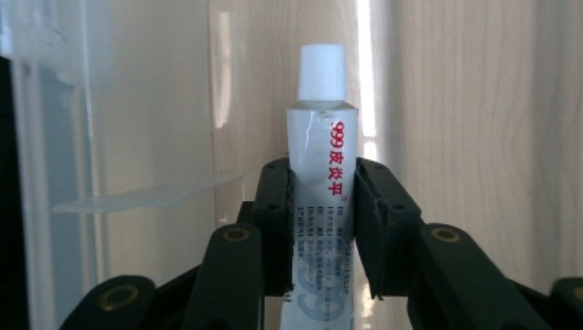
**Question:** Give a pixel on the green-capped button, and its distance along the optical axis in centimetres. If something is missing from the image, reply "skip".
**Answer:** skip

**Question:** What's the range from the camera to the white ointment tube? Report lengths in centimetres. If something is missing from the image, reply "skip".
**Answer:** 9.2 centimetres

